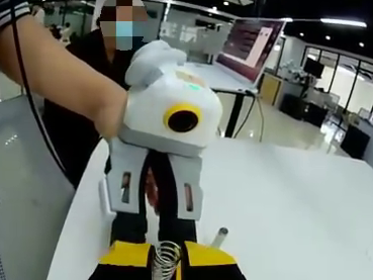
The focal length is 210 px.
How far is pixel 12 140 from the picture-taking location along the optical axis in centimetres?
20.0

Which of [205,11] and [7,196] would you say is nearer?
[7,196]

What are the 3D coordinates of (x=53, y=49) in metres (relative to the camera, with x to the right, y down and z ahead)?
(-0.153, -0.111, 0.201)

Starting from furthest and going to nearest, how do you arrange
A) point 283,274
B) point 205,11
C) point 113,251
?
point 205,11
point 283,274
point 113,251

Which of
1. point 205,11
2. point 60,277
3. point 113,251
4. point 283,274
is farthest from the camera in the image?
point 205,11

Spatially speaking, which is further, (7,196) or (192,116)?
(7,196)

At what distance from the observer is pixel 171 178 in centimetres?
18.0

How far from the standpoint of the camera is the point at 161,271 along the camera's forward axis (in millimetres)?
112

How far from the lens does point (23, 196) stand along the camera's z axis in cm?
20.5

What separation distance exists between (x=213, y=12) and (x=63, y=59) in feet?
18.216

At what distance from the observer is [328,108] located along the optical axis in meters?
4.359

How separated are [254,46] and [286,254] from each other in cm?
61.1

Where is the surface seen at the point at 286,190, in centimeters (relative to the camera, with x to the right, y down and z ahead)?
(23.7, 11.3, 45.3)

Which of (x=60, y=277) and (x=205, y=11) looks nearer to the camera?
(x=60, y=277)

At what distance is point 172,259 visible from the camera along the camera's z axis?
112mm

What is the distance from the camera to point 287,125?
3882 mm

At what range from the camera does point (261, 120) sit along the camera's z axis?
372.6 centimetres

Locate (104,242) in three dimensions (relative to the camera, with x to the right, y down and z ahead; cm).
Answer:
(-10.4, 13.5, 24.1)

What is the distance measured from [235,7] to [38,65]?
5861 millimetres

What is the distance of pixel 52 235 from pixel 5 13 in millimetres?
304

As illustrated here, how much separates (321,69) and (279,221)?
4.817 m

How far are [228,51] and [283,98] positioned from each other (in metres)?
4.327

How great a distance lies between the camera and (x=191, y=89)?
0.148 meters
